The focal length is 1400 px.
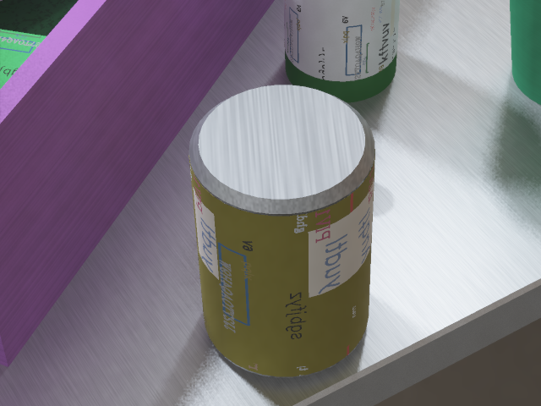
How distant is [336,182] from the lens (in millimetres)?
537

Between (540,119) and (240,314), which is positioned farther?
(540,119)

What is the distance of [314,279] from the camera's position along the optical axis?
561mm

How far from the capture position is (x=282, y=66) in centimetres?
75.5

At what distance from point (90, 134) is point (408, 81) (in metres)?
0.20

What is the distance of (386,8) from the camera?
0.70 metres

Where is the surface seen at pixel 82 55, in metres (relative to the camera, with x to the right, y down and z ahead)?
(-0.080, -0.063, 0.598)

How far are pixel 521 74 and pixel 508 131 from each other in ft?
0.11

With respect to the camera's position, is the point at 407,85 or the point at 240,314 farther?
the point at 407,85

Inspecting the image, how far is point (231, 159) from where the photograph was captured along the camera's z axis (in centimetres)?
54.7

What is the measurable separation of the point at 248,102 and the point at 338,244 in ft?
0.23

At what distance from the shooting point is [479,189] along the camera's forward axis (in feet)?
2.25

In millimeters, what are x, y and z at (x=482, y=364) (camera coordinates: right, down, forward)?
(227, 173, 1502)

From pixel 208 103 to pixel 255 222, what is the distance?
0.687ft

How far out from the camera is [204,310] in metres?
0.61

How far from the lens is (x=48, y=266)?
62.5cm
